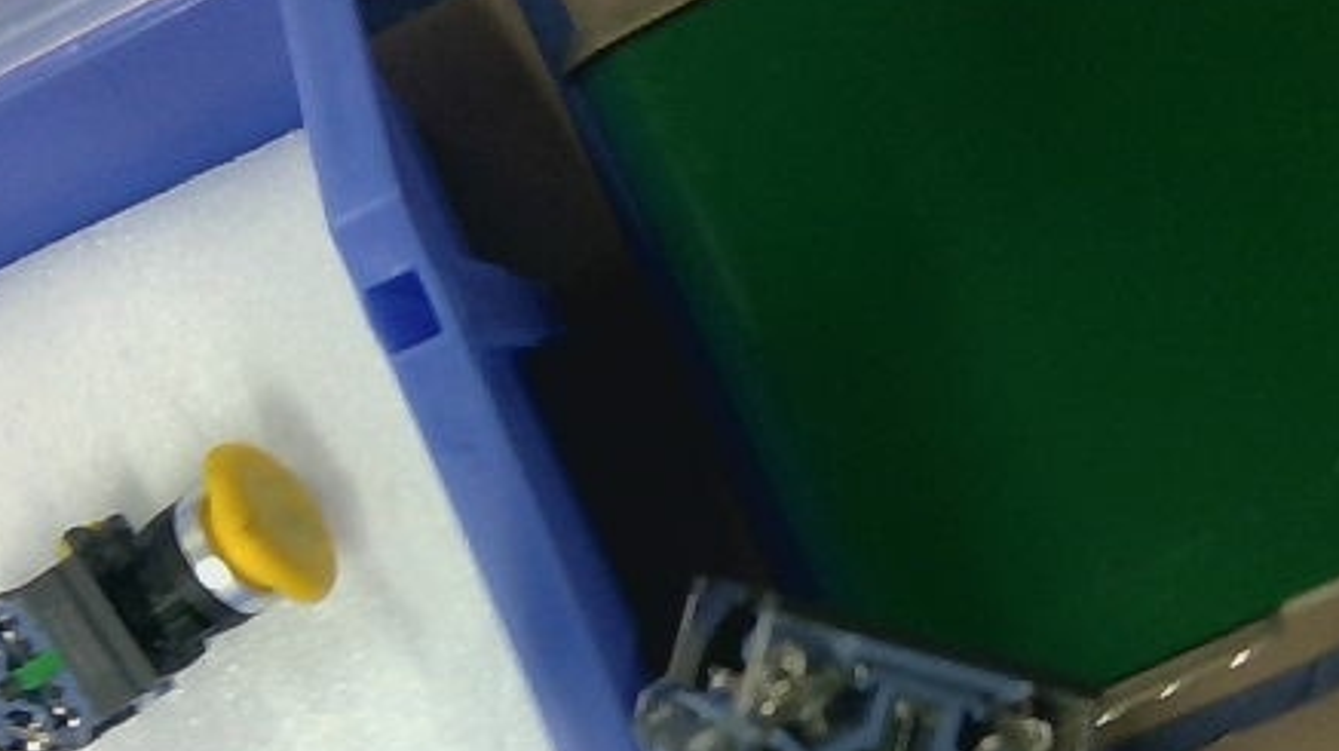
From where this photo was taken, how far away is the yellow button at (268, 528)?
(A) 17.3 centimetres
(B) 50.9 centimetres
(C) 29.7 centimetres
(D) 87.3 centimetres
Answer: (C)
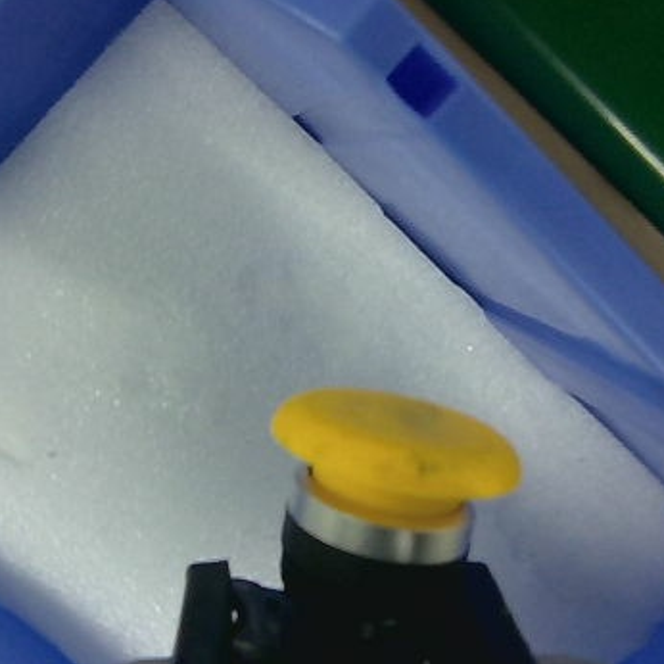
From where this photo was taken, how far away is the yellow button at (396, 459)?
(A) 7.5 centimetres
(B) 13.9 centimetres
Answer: (B)
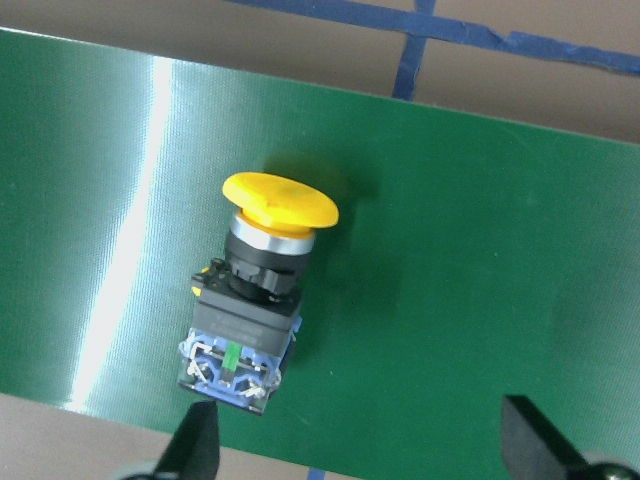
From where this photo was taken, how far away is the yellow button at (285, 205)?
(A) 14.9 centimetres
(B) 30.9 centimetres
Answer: (A)
